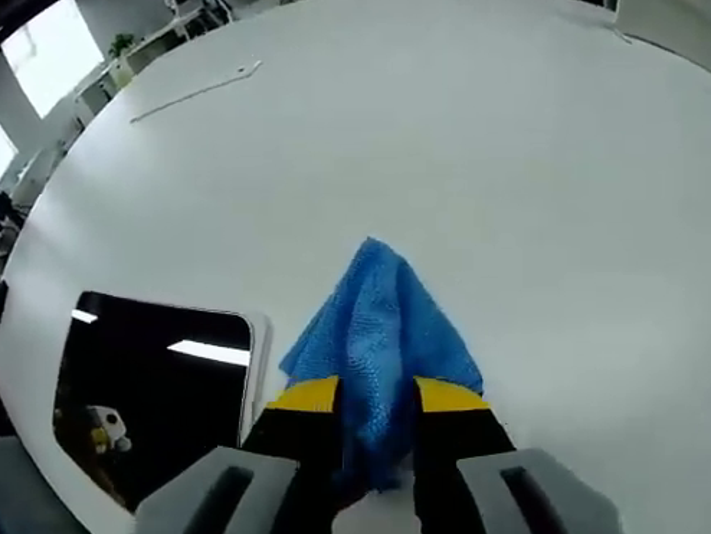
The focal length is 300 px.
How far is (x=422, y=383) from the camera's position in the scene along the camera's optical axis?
9.8 centimetres

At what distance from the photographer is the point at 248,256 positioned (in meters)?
0.187

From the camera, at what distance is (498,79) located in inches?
9.37

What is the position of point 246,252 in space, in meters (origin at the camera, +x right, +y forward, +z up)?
(-0.071, 0.188, 0.009)

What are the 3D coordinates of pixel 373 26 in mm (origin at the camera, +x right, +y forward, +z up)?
(27, 373, 383)

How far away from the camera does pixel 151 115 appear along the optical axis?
387 millimetres

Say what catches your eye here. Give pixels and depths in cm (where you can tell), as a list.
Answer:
- mirror [156,392]
- tabletop [488,154]: 19.0 cm
- blue cleaning cloth [380,327]: 10.3 cm

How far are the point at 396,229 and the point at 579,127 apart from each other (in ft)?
0.646

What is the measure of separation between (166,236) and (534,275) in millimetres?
265

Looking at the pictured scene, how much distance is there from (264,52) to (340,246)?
1.429 ft

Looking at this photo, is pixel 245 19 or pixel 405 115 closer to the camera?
pixel 405 115

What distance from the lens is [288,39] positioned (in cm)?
41.3

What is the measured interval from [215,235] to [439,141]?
17.9 cm

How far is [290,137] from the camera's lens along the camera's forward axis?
0.242 metres

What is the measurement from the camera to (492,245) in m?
0.157

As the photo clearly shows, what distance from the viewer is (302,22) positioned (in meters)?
0.470

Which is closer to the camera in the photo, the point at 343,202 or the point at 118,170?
the point at 343,202

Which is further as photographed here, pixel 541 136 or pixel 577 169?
pixel 541 136
